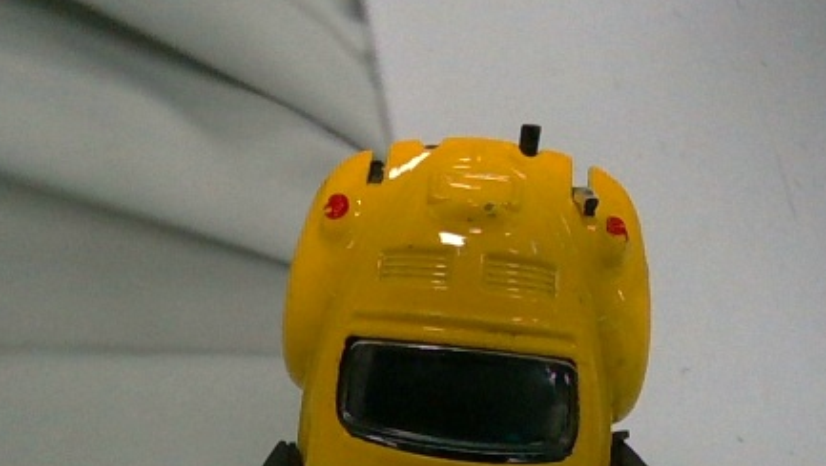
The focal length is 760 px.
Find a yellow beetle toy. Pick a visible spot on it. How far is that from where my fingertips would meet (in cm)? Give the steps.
Where the fingertips would meet: pixel (432, 450), depth ≈ 10.2 cm
Yellow beetle toy: pixel (453, 453), depth ≈ 8.1 cm
Forward = object depth - fingertip depth = 8.1 - 10.2 = -2.1 cm
Right of the fingertips ≈ 0.0 cm
Down from the fingertips ≈ -0.4 cm
Distance = √(forward² + right² + down²) = √((-2.1)² + 0.0² + (-0.4)²) = 2.1 cm
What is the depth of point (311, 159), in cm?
33.7
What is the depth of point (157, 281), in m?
0.243
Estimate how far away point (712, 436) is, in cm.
29.5
